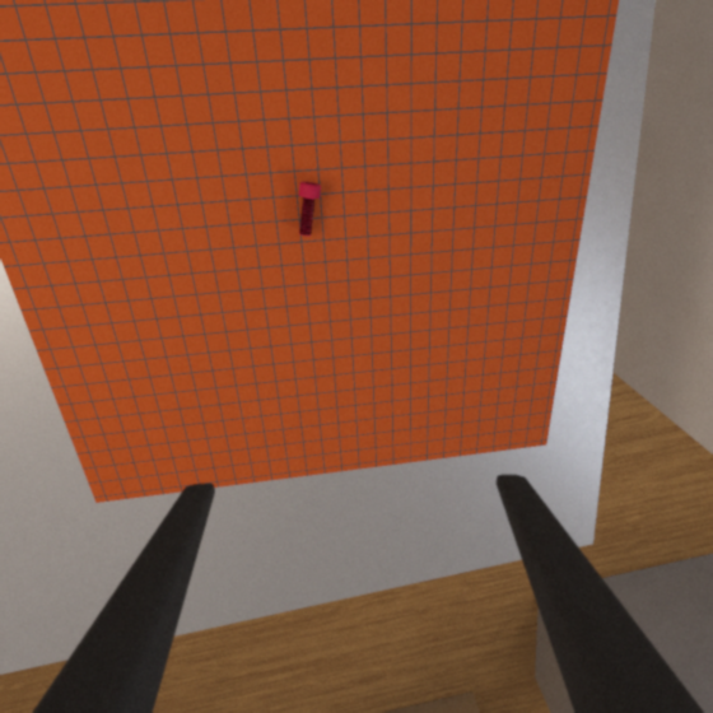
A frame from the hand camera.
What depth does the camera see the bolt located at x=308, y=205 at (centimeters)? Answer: 36.6 cm
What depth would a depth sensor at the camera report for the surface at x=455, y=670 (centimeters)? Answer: 203.8 cm
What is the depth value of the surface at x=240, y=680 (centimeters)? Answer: 187.6 cm
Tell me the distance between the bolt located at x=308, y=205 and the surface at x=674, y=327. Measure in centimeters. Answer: 64.3 cm
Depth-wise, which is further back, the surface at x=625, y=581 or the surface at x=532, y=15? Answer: The surface at x=625, y=581
